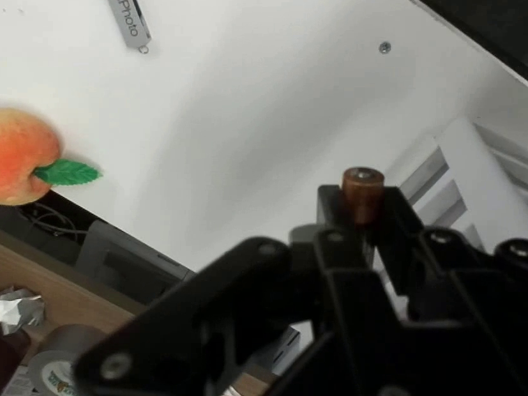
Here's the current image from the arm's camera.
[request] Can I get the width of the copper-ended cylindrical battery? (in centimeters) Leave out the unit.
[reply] 1.3
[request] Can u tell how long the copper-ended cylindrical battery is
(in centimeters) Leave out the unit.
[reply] 2.0
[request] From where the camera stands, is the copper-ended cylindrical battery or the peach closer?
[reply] copper-ended cylindrical battery
